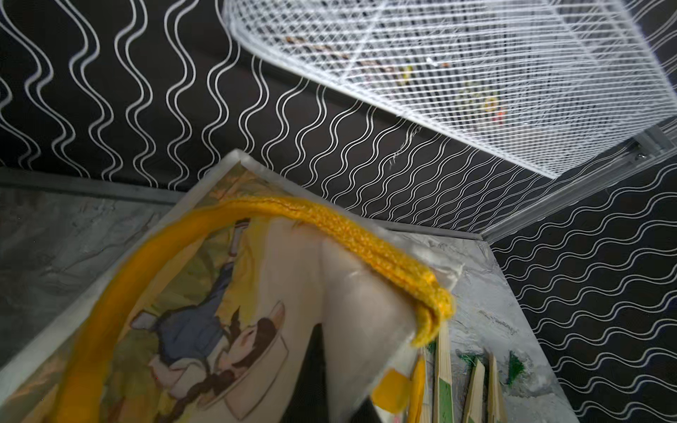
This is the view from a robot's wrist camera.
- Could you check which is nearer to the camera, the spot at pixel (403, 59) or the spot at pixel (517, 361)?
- the spot at pixel (403, 59)
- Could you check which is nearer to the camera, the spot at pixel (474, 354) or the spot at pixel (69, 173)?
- the spot at pixel (69, 173)
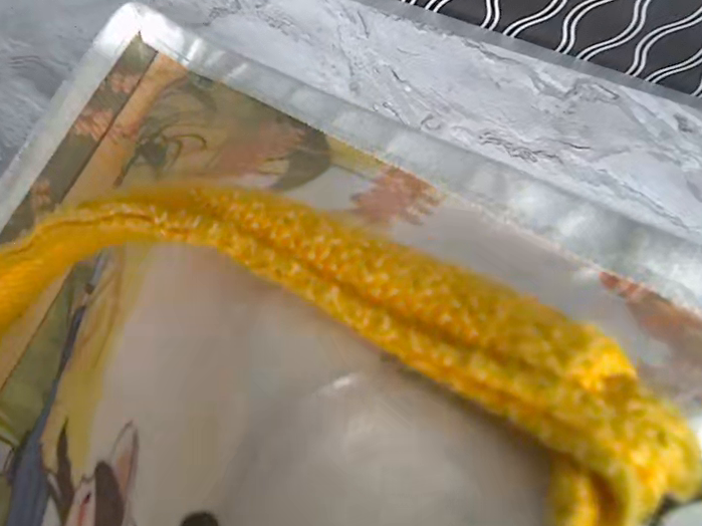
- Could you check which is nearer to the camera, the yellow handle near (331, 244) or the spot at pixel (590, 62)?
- the yellow handle near (331, 244)
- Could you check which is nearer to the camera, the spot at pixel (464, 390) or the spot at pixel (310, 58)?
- the spot at pixel (464, 390)
